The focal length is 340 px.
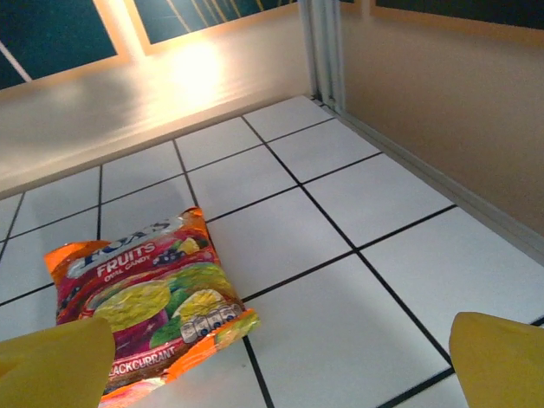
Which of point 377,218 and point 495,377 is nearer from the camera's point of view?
point 495,377

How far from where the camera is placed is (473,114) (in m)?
0.30

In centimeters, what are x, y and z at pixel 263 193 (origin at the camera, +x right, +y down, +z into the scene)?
(-0.8, -1.0, 33.8)

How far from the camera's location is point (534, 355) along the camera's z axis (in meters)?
0.07

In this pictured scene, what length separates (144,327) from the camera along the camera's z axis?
0.675ft

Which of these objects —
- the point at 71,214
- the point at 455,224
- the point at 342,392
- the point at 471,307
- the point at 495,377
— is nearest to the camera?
the point at 495,377

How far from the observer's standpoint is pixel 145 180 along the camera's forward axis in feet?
1.31

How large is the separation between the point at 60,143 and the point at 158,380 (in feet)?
1.27

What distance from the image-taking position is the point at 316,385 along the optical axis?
19.1cm

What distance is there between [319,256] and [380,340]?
0.08m

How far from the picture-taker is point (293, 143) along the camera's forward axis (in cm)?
40.3

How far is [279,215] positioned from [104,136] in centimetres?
30.3

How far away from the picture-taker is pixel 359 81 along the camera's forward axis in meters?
0.46

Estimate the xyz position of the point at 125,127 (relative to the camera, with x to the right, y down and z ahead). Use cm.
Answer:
(-20.3, -10.5, 47.2)

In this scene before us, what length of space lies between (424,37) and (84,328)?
0.37 metres

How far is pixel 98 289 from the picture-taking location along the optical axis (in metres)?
0.23

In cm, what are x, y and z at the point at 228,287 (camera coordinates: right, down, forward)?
(-2.9, 5.6, 22.8)

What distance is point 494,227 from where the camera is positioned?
0.838ft

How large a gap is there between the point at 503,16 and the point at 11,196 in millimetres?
560

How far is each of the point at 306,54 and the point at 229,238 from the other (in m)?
0.34

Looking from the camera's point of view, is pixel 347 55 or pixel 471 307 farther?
pixel 347 55

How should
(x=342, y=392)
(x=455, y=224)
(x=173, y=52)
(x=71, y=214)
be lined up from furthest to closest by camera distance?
1. (x=173, y=52)
2. (x=71, y=214)
3. (x=455, y=224)
4. (x=342, y=392)

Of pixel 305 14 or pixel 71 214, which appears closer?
pixel 71 214
